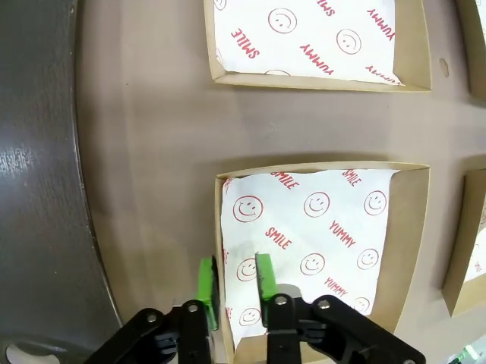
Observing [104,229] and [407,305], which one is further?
[407,305]

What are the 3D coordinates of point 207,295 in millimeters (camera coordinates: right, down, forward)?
(-14, 48, 116)

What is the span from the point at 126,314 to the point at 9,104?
0.178 metres

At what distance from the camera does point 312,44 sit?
5.88 inches

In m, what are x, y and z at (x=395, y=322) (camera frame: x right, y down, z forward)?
(0.125, 0.107, 0.175)

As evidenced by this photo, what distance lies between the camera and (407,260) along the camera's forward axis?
0.167m

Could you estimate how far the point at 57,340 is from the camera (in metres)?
0.185

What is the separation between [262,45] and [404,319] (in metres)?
0.270

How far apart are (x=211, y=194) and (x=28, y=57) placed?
16.1cm

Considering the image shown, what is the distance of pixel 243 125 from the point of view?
6.37 inches

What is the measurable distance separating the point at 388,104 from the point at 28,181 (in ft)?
0.837

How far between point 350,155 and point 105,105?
0.160 metres

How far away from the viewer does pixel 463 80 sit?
166mm

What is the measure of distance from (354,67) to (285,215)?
0.105 metres

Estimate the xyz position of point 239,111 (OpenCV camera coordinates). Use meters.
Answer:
(0.001, -0.045, 0.160)

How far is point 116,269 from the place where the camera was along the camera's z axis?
175 millimetres

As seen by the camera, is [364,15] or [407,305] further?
[407,305]

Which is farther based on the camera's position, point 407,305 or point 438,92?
point 407,305

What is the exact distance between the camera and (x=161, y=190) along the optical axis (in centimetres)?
16.6

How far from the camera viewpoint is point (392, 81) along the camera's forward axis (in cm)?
15.5

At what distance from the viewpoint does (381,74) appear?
0.506 ft
